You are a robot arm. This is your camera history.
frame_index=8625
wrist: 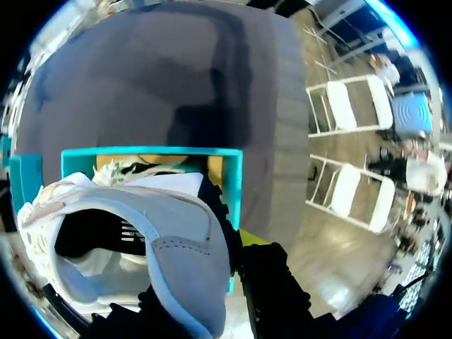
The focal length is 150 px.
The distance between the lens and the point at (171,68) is 30.9 cm.
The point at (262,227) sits 39.3 cm from the camera.
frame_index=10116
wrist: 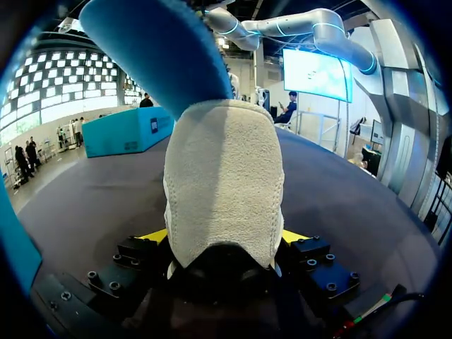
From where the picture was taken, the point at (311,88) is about 147.6 cm away.
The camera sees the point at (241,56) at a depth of 479.2 cm.
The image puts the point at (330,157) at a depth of 37.9 cm.
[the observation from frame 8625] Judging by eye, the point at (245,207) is 37.7 cm from the camera.
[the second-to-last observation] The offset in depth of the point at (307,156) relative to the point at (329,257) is -111.6 cm.
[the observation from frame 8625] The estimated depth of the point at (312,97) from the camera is 120.2 cm.
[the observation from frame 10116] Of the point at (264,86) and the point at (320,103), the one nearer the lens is the point at (320,103).
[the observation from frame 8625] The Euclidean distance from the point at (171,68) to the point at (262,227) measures 50.6 cm.
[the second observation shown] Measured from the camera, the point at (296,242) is 6.9 cm away.
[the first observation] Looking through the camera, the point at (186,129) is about 33.6 cm away.
